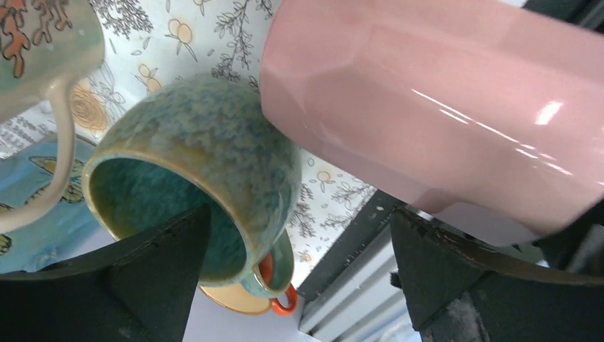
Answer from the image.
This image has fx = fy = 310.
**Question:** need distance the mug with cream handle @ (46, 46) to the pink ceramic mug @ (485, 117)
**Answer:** about 0.203 m

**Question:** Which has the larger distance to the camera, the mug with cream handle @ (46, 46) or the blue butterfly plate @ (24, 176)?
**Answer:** the blue butterfly plate

